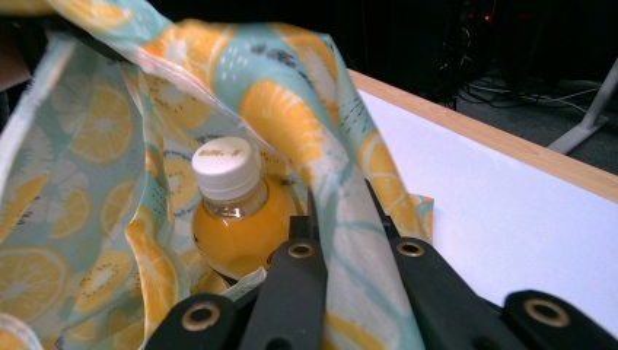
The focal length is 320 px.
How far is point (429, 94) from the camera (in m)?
1.691
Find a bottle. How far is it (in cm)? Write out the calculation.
Location: (245, 207)
Opposite edges: (195, 240), (268, 178)
Apparent size = √((268 - 195)² + (240 - 178)²) = 96 px
Actual size ≈ 5.0 cm
Depth = focal length · actual size / apparent size = 320 · 5.0 / 96 = 16.7 cm
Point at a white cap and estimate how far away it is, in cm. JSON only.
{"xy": [223, 162], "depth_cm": 14.7}
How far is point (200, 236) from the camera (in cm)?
16.4
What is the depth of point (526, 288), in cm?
25.6
